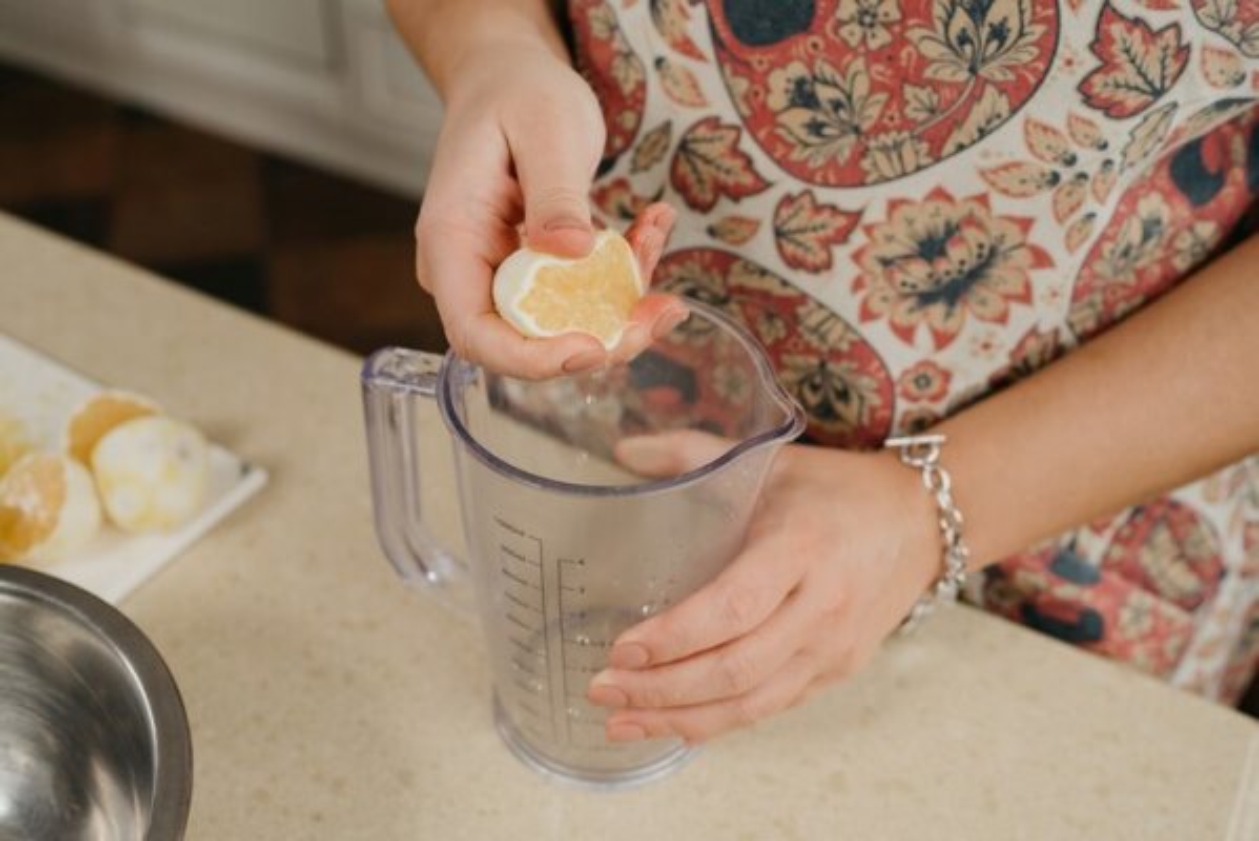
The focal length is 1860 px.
> Depth reading at the silver bracelet? Report lengths in cm. Leave out the unit.
75.3
> Depth reading at the pitcher rim @ (x=652, y=484)? Report lengths in cm. Leave out the unit.
62.1
> Depth reading at the pitcher handle? Report lengths in cm. Leave out the unit.
70.4
> Depth reading at the clear plastic pitcher? Report lengths in cm. Leave out the unit.
65.8
> Depth reading at the halved lemon @ (x=570, y=291)? Report lengths in cm. Leave out the unit.
65.3
